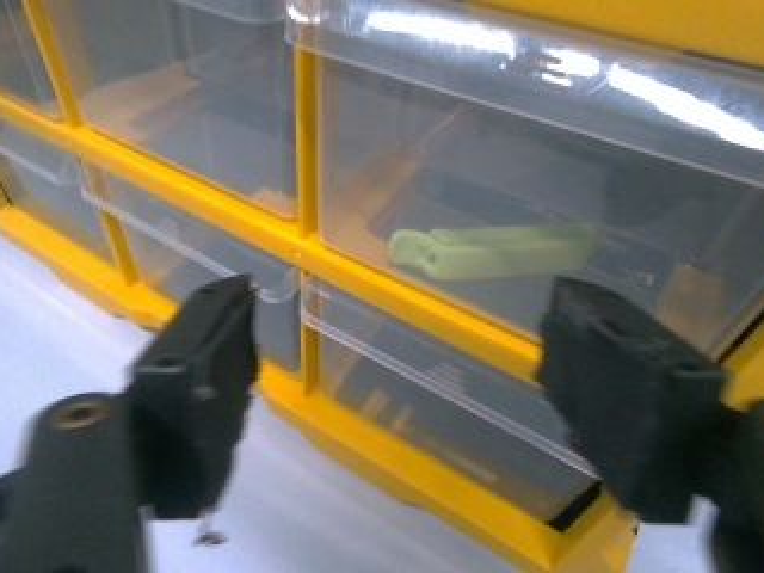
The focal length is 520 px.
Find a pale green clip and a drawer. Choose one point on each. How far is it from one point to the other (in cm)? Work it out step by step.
Pale green clip: pixel (526, 249), depth ≈ 13.2 cm
Drawer: pixel (452, 428), depth ≈ 19.8 cm
Difference across the image ≈ 6.4 cm
Depth difference = 19.8 − 13.2 = 6.6 cm
Straight-line distance = √(difference across the image² + depth difference²) = √(6.4² + 6.6²) = 9.2 cm
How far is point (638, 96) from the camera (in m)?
0.093
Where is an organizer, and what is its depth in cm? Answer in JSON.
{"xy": [177, 247], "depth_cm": 20.9}
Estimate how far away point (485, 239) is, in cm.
13.7
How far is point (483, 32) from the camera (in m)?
0.102
